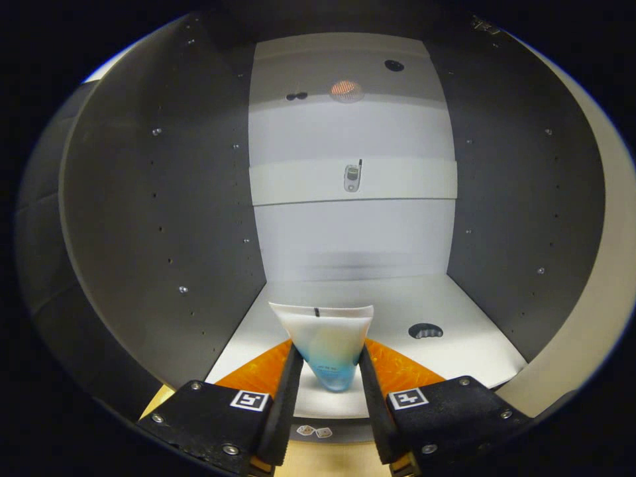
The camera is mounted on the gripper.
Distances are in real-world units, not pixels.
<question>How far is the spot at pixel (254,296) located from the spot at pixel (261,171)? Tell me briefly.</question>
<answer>I get 0.235 meters.</answer>
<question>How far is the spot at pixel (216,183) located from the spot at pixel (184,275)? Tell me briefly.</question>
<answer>I get 0.133 meters.</answer>
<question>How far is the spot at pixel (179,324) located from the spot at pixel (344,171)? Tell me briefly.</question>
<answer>I get 0.317 meters.</answer>
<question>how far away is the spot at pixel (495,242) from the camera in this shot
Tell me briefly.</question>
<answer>Estimated at 0.210 meters.</answer>
